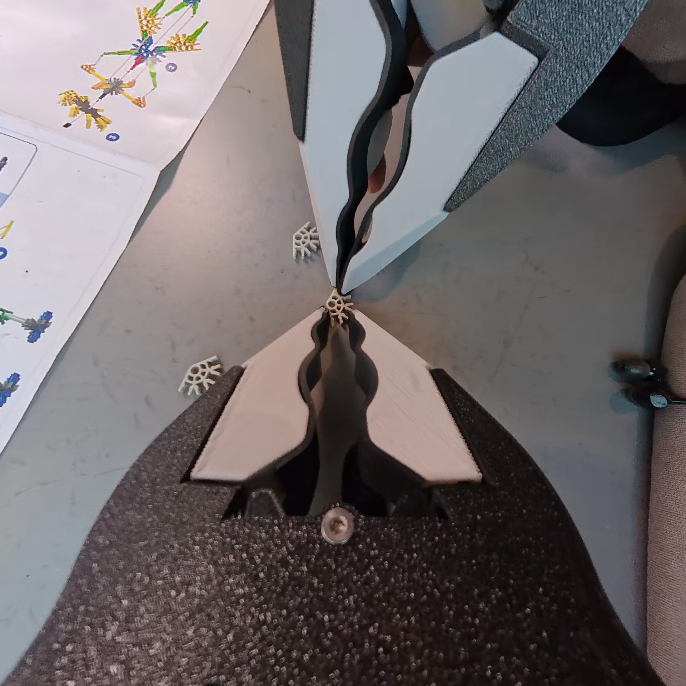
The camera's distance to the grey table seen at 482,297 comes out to one hundred sixty-seven millimetres.
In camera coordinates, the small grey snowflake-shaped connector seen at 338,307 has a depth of one hundred fifty-four millimetres.
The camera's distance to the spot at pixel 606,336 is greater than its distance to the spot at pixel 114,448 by thirty-eight millimetres.
